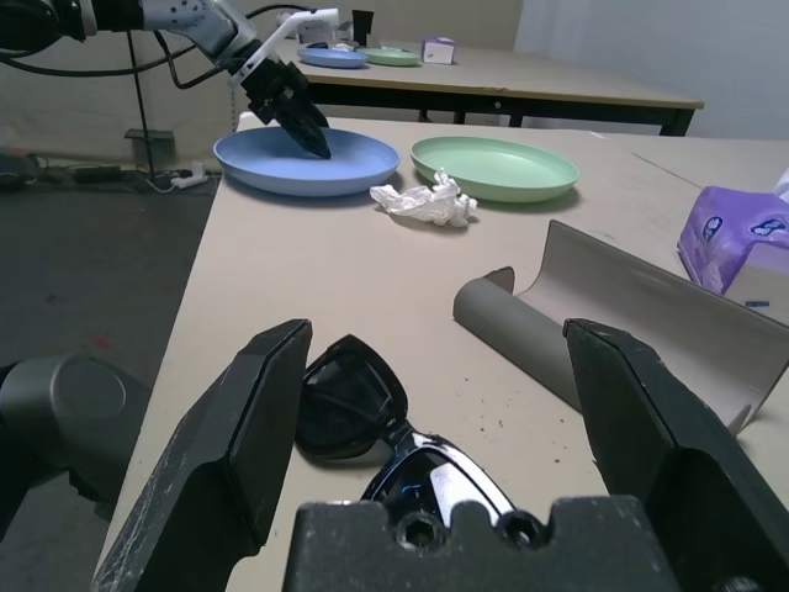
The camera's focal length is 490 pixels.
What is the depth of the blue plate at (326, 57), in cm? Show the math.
True span: about 17.9 cm
Opposite edges: (298, 55), (366, 61)
Span in the image = sqrt((366 - 298)^2 + (61 - 55)^2) = 68 px
Distance from the camera = focal length * true span / span in the image = 490 * 17.9 / 68 = 129.0 cm
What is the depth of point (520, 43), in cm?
259.8
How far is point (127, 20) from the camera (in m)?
0.448
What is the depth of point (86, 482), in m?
0.395
